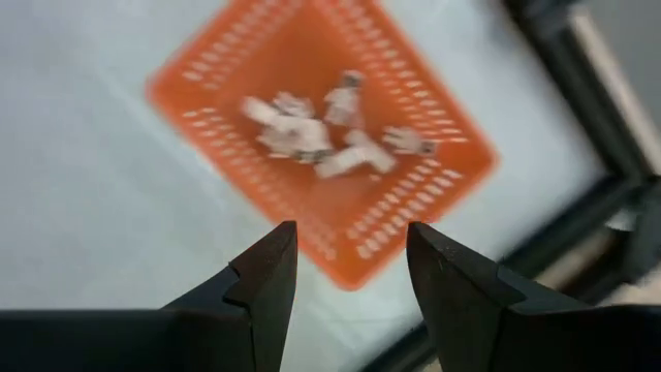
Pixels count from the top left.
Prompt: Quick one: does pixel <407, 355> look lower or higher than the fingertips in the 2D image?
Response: lower

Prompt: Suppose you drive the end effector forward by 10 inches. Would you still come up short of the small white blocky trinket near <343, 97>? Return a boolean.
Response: false

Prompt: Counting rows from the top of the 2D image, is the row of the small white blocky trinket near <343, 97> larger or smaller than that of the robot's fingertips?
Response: smaller

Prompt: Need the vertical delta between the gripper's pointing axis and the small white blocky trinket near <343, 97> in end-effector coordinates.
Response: up by 1.3 inches

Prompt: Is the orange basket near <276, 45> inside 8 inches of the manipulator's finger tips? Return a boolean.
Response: true

